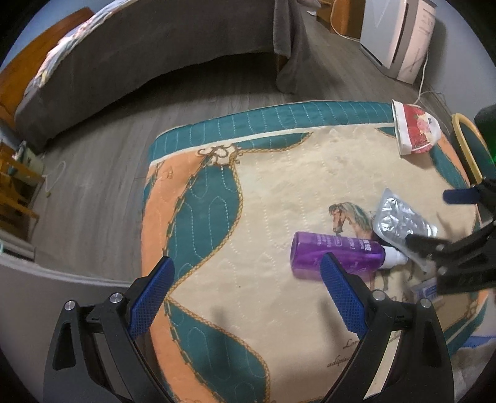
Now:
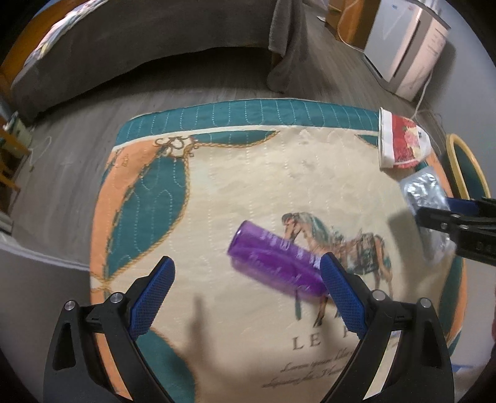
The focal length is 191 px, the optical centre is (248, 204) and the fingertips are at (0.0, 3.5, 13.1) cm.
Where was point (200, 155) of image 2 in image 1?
[246, 161]
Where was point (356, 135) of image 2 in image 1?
[375, 128]
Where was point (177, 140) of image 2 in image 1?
[220, 149]
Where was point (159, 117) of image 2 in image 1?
[194, 128]
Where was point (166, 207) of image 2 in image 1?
[221, 212]
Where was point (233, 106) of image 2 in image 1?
[266, 113]
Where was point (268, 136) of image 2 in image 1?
[303, 138]
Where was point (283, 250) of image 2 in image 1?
[339, 246]
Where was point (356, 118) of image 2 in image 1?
[373, 113]
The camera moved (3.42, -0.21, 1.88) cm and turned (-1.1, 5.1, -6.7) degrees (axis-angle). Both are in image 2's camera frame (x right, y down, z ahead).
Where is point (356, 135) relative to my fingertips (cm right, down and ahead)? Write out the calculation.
Match in image 1: (375, 128)
Lens distortion: too large to triangulate
Depth by eye ~ 20.1 cm
Right of the camera ~ 13.5 cm
Down from the camera ~ -8.7 cm
Offset = (right, down, depth) - fingertips = (13.5, -8.7, 20.1) - (0.0, 3.5, 13.1) = (13.5, -12.2, 7.0) cm
Would closing now pinch that exact spot? no
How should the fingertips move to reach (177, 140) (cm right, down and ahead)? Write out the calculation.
Match in image 1: (220, 149)
Lens distortion: too large to triangulate
Depth by eye ~ 19.2 cm
Right of the camera ~ -7.8 cm
Down from the camera ~ -7.0 cm
Offset = (right, down, depth) - fingertips = (-7.8, -7.0, 19.2) - (0.0, 3.5, 13.1) = (-7.8, -10.5, 6.1) cm
Would closing now pinch that exact spot? no
